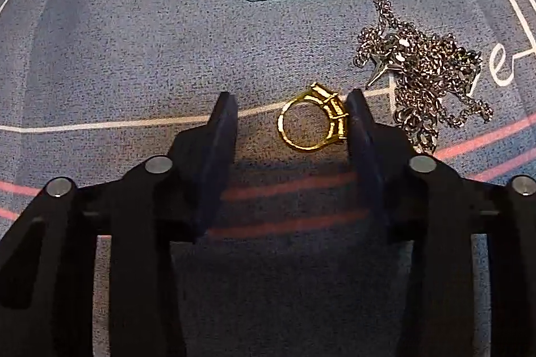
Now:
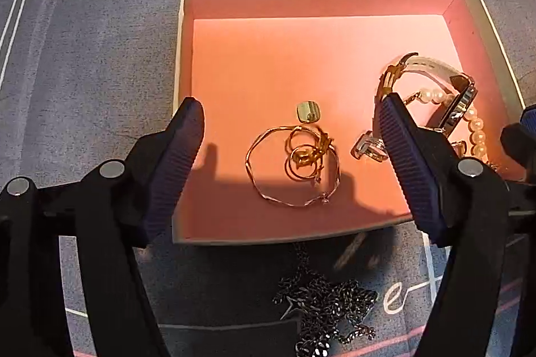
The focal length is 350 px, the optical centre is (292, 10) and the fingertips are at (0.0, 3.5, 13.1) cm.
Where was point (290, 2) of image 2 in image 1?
out of view
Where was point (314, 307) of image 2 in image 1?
[406, 69]
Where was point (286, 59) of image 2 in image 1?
out of view
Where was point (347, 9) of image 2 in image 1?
out of view
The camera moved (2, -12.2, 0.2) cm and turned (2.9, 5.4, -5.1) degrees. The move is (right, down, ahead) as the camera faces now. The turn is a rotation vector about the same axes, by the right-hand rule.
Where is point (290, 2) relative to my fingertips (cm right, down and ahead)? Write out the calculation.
Match in image 1: out of view, so can't triangulate
Estimated depth ~ 23.0 cm
Right of the camera = (x - centre x) * depth / focal length = (290 - 292) * 23.0 / 350 = -0.1 cm
Down from the camera = (y - centre y) * depth / focal length = (2 - 10) * 23.0 / 350 = -0.5 cm
Offset = (right, down, depth) - fingertips = (-0.1, -0.5, 23.0) - (0.0, 3.5, 13.1) = (-0.1, -4.0, 9.9) cm
Between the fingers? no
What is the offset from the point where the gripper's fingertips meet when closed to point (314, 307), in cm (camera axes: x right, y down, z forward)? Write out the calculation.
Match in image 1: (406, 69)
Lens distortion: too large to triangulate
Estimated depth ~ 13.4 cm
Right of the camera ~ 1.1 cm
Down from the camera ~ 15.7 cm
Offset = (right, down, depth) - fingertips = (1.1, 15.7, 13.4) - (0.0, 3.5, 13.1) = (1.1, 12.2, 0.3) cm
Between the fingers? no
